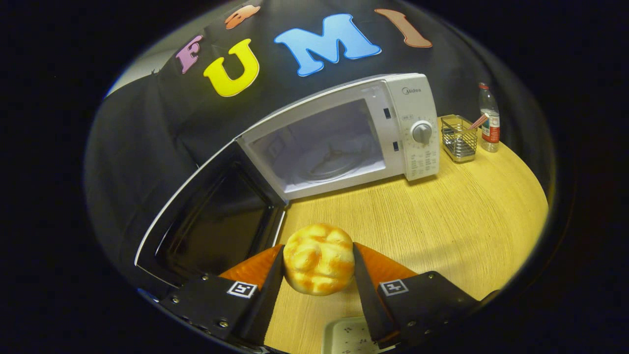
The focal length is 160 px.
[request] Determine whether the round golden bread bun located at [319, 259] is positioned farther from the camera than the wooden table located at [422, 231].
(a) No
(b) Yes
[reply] (a) No
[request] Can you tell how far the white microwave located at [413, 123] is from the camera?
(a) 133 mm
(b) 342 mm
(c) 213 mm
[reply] (c) 213 mm
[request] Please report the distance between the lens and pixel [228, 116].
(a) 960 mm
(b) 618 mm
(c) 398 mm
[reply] (b) 618 mm
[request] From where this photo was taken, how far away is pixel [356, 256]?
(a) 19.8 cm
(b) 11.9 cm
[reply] (b) 11.9 cm
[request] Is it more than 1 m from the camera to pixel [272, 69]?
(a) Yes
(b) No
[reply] (b) No
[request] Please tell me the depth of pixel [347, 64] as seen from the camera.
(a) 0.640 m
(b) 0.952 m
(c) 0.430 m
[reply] (c) 0.430 m
